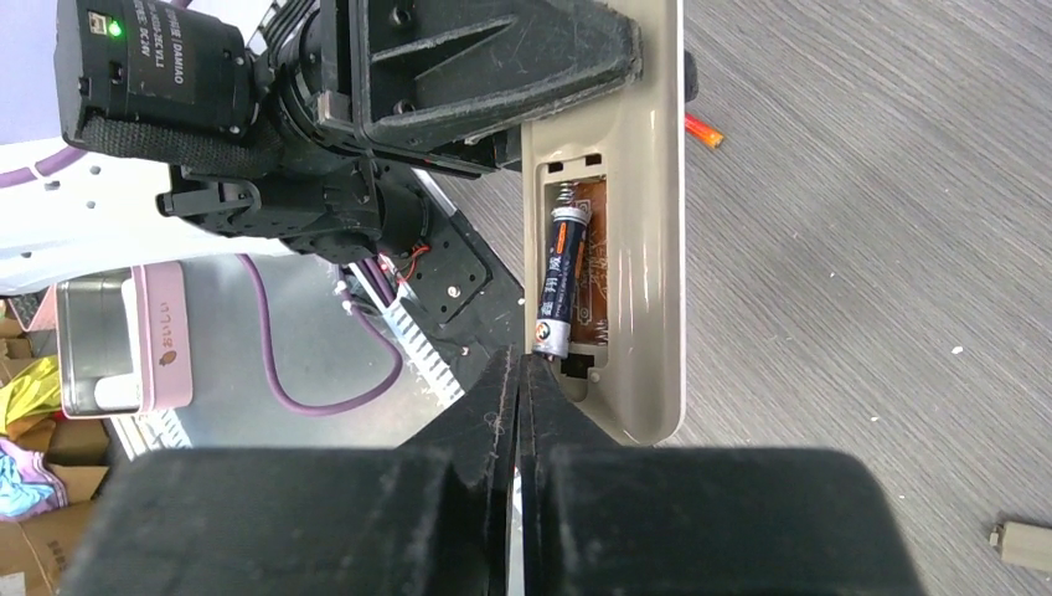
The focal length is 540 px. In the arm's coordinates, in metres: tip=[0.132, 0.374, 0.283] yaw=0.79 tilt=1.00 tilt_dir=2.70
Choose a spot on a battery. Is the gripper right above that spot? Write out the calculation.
Battery: pixel (567, 247)
Where the gripper would land: (698, 336)
Error right in the picture: about 0.012 m, after correcting for the viewing angle (in raw pixels, the point is left of the landing spot)
Error up in the picture: about 0.032 m
Picture right, in the arm's axes = (cos(yaw), sin(yaw)) = (cos(0.79), sin(0.79)) = (0.704, 0.710)
Picture up, in the arm's axes = (-sin(yaw), cos(yaw)) = (-0.710, 0.704)
Move = error right * picture right + error up * picture up = 0.012 * (0.704, 0.710) + 0.032 * (-0.710, 0.704) = (-0.014, 0.031) m
Goal = tip + move = (0.132, 0.374) + (-0.014, 0.031) = (0.118, 0.405) m
Distance to move = sqrt((-0.014)^2 + 0.031^2) = 0.034 m
Lined up (within 0.02 m)? 0.034 >= 0.02, so no
